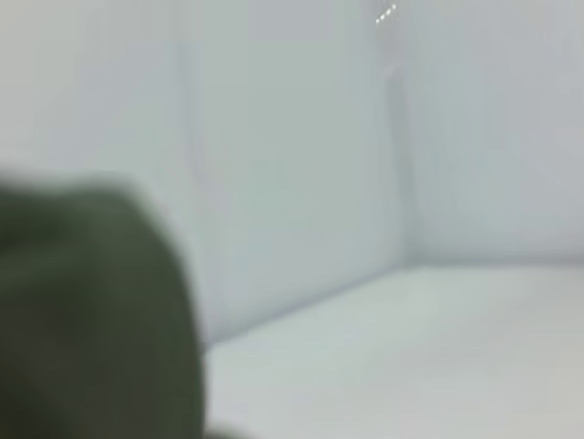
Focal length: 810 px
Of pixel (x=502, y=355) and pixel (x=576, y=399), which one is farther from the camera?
Pixel (x=502, y=355)
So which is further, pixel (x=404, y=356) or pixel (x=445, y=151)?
Pixel (x=445, y=151)
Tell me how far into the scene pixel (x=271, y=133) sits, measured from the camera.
106.8 cm
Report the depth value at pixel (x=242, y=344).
95.2 cm
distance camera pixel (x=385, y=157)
121.5 cm
